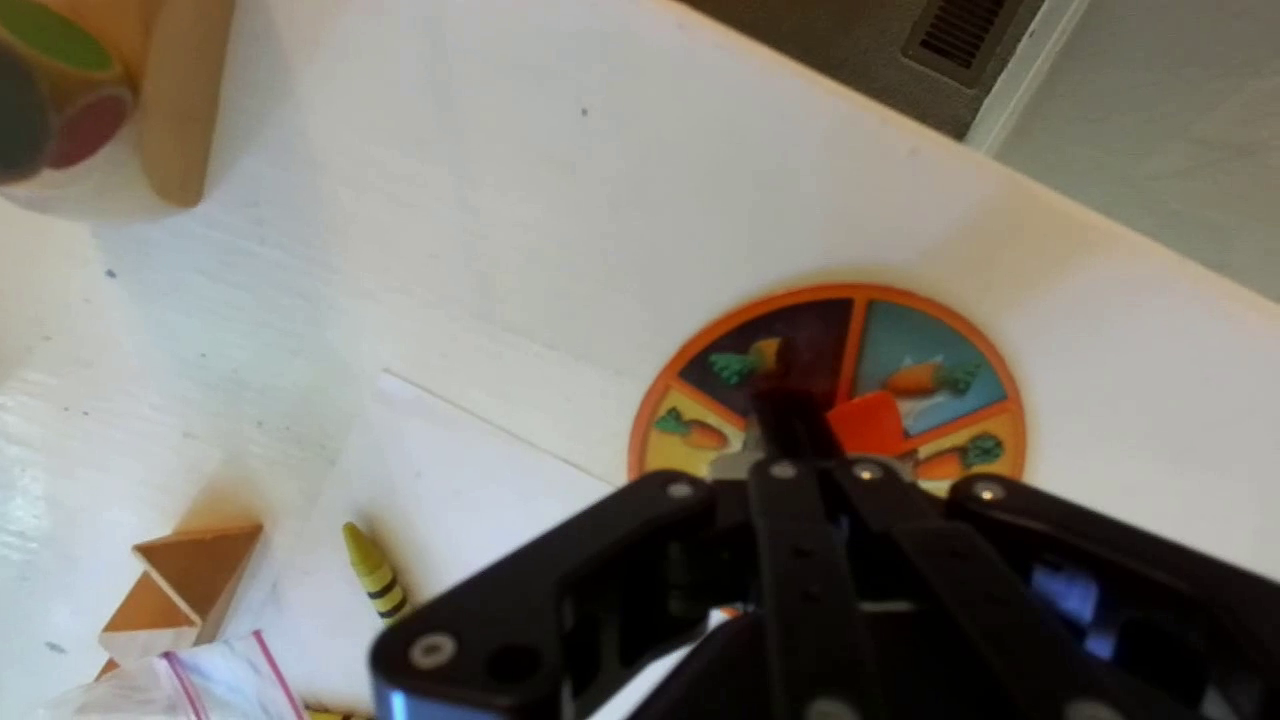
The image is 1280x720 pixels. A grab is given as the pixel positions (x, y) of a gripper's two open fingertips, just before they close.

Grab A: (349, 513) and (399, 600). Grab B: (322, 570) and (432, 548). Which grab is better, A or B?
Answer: B

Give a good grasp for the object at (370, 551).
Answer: [[324, 571], [427, 545]]

